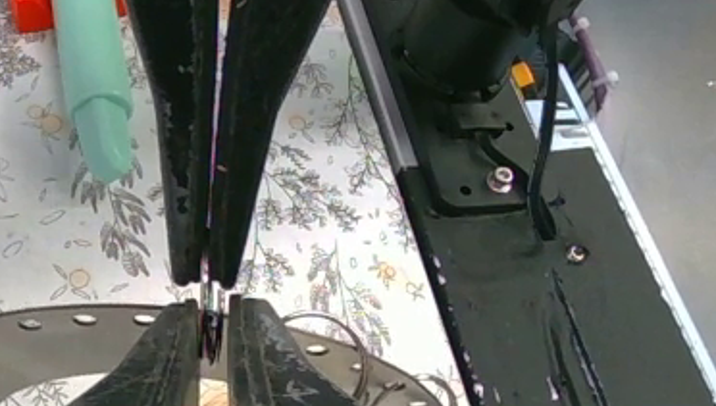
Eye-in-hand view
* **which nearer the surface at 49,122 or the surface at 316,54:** surface at 49,122
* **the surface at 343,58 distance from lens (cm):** 48.4
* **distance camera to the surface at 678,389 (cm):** 41.9
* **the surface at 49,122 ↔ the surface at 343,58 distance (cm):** 17.3
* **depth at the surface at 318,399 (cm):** 9.4
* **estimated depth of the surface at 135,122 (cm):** 41.7
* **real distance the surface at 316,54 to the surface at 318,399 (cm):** 40.0
